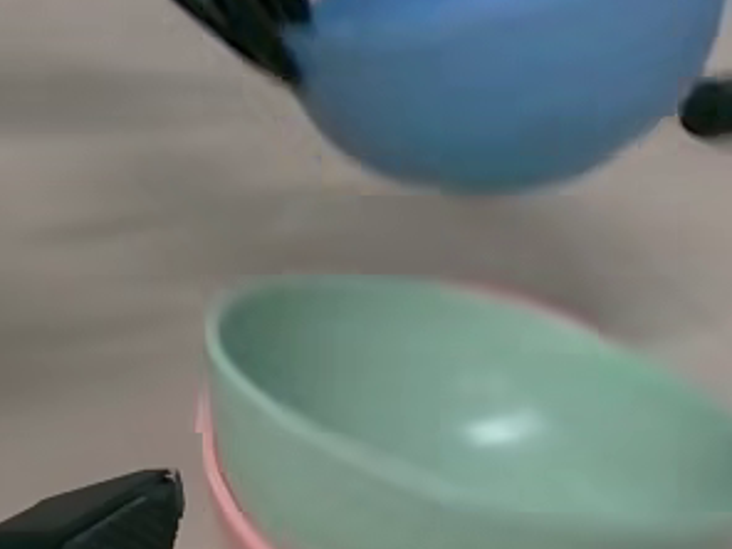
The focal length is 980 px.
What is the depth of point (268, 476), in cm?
19.9
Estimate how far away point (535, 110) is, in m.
0.27
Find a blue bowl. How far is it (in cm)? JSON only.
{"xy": [530, 72], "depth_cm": 26.5}
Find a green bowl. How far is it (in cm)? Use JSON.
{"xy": [480, 468], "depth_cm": 29.4}
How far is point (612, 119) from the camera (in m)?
0.28
